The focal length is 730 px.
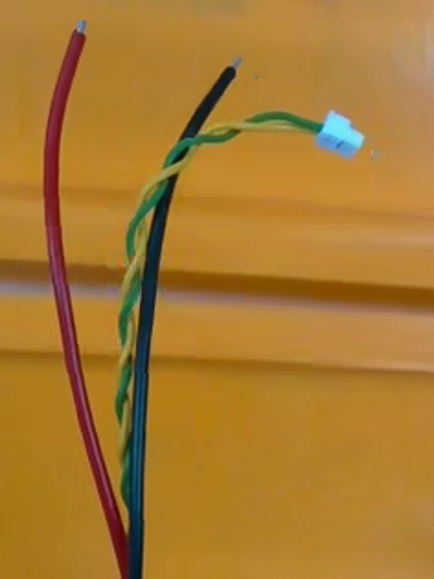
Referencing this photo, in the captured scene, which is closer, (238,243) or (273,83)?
(238,243)

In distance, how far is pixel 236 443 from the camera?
0.854 ft

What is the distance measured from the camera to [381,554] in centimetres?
26.9

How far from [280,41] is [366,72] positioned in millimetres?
30

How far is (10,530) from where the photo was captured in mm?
258

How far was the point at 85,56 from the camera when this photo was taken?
24.4 centimetres

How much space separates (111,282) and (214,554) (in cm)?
12.8

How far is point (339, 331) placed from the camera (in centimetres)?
19.4

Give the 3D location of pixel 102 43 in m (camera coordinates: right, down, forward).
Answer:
(-0.038, -0.080, 0.244)

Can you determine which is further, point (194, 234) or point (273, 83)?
point (273, 83)

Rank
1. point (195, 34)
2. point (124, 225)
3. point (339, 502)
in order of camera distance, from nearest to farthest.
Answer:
point (124, 225), point (195, 34), point (339, 502)

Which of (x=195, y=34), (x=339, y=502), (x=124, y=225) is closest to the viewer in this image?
(x=124, y=225)

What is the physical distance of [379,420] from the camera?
26.3 cm

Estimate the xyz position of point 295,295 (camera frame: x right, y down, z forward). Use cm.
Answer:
(2.0, 0.2, 19.4)

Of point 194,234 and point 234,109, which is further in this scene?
point 234,109

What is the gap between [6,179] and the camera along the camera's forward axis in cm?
24.6

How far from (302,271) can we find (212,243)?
0.024 metres

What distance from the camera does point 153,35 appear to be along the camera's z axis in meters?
0.244

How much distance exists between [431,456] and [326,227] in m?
0.117

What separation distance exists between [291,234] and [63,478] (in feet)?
0.426

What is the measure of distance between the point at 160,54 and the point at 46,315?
104 mm

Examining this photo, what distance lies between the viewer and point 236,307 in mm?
191

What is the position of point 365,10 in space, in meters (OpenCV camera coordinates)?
(0.047, -0.089, 0.248)
